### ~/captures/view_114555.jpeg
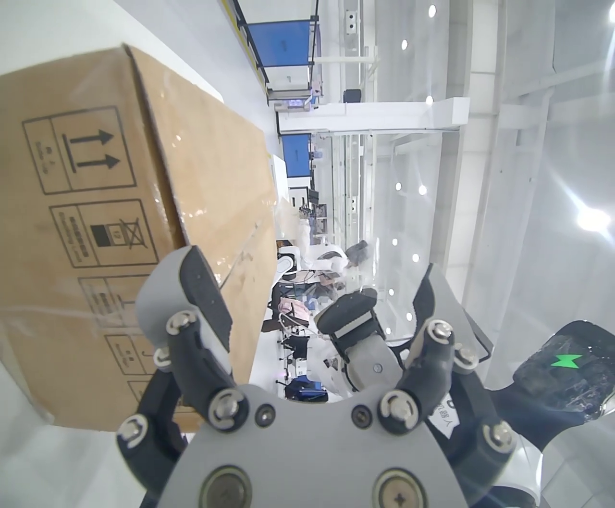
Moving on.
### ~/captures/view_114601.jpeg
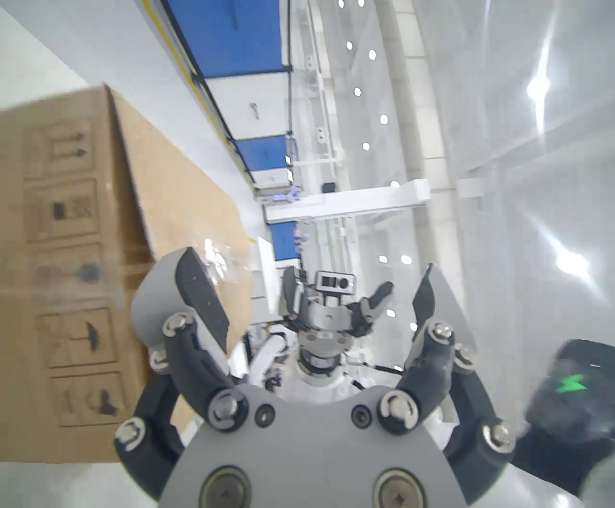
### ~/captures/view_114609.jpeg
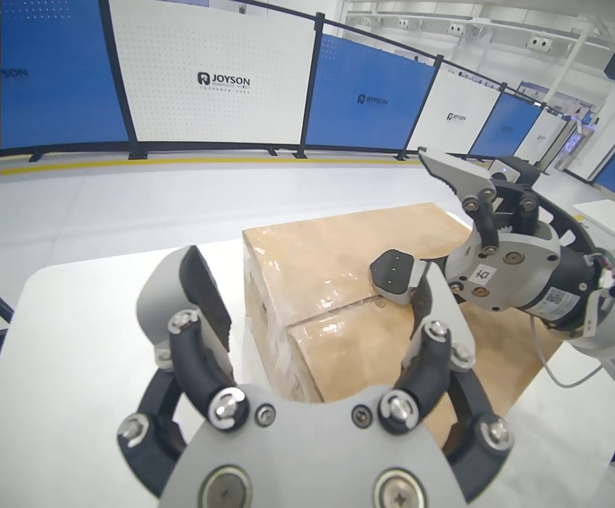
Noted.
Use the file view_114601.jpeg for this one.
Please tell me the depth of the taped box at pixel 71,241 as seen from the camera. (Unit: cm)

12.5

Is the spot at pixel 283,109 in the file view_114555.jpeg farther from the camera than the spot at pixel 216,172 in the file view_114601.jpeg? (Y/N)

Y

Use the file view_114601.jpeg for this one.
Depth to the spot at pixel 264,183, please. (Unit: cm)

645.9

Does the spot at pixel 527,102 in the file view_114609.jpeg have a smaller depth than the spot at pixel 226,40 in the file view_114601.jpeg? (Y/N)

N

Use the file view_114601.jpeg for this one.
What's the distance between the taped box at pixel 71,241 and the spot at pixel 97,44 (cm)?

180.7

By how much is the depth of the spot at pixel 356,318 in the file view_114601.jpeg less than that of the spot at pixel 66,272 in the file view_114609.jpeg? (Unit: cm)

5.7

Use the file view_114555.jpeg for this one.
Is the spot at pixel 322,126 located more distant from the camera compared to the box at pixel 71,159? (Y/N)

Y

